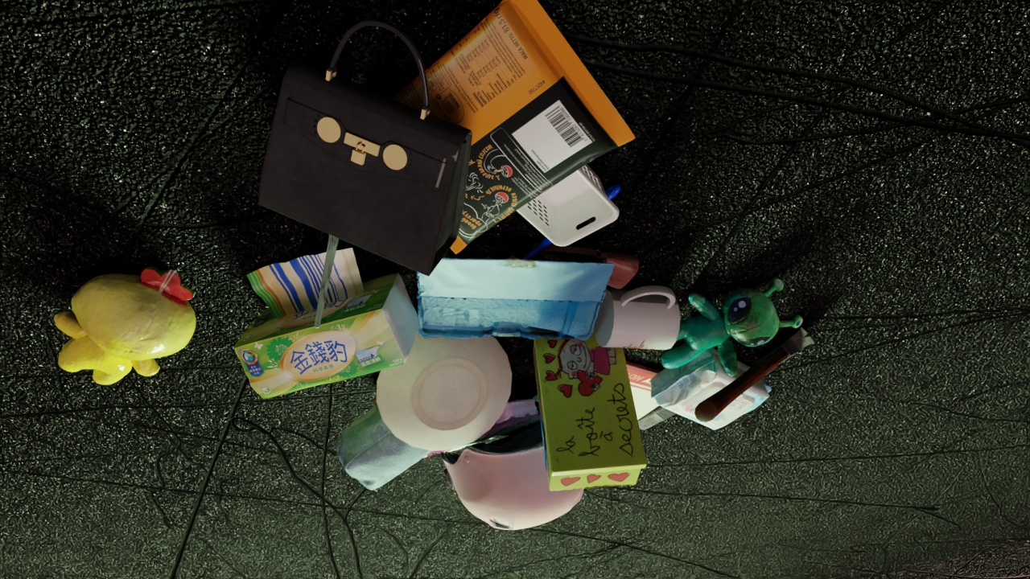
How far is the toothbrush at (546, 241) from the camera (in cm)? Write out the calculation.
Edges: (525, 259), (620, 186)
Actual span across the view ~ 13.8 cm
Apparent span = sqrt((620 - 525)**2 + (259 - 186)**2) = 120 px
Focal length ~ 740 px
Distance from the camera = focal length * actual span / apparent span = 740 * 13.8 / 120 = 85.1 cm
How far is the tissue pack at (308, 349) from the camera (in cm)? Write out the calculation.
Edges: (235, 352), (414, 306)
Actual span across the view ~ 21.7 cm
Apparent span = sqrt((414 - 235)**2 + (352 - 306)**2) = 185 px
Distance from the camera = focal length * actual span / apparent span = 740 * 21.7 / 185 = 86.8 cm
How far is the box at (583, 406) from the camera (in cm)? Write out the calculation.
Edges: (580, 340), (597, 487)
Actual span across the view ~ 19.5 cm
Apparent span = sqrt((597 - 580)**2 + (487 - 340)**2) = 148 px
Distance from the camera = focal length * actual span / apparent span = 740 * 19.5 / 148 = 97.5 cm
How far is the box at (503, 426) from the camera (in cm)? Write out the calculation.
Edges: (427, 456), (537, 402)
Actual span across the view ~ 19.7 cm
Apparent span = sqrt((537 - 427)**2 + (456 - 402)**2) = 123 px
Distance from the camera = focal length * actual span / apparent span = 740 * 19.7 / 123 = 118.5 cm
